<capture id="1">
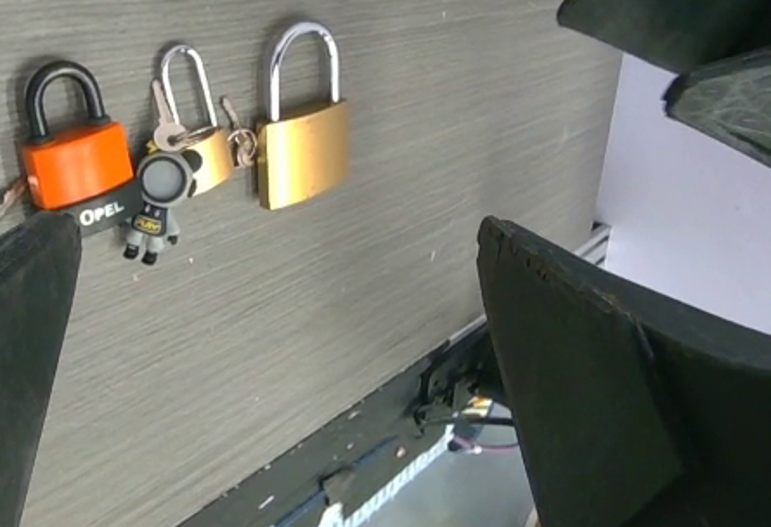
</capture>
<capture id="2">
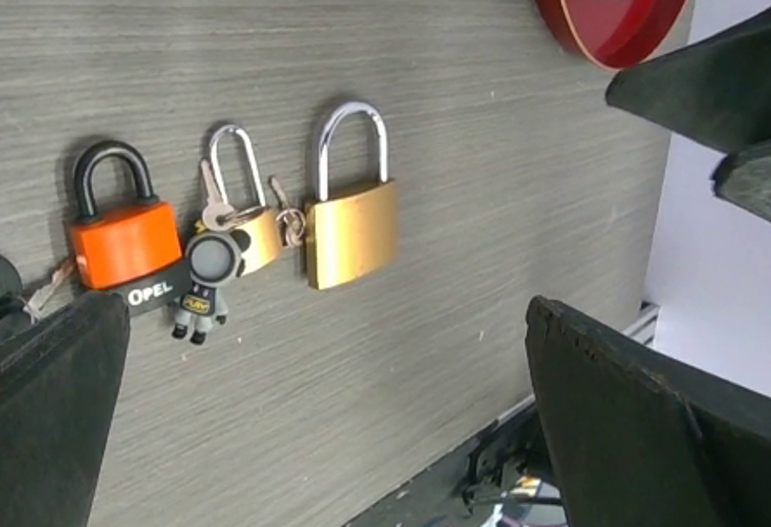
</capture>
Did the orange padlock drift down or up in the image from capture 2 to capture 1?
Up

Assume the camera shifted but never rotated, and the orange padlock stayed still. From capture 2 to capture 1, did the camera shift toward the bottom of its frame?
Yes

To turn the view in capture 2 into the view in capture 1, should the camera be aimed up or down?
Down

